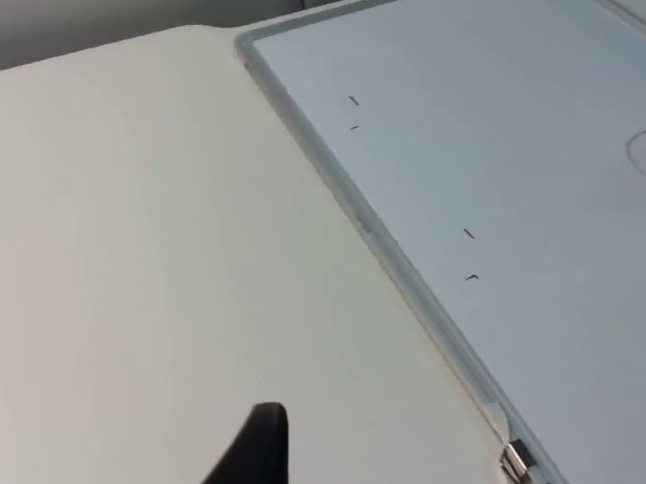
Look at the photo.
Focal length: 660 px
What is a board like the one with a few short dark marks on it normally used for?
Writing and drawing
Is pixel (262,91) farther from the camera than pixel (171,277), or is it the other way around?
Pixel (262,91)
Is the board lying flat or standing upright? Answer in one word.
Flat
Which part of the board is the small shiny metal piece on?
Its grey frame
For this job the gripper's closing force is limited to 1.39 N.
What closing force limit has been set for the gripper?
1.39 N
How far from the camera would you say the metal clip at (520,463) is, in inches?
15.4 inches
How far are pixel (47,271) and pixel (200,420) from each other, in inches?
7.1 inches
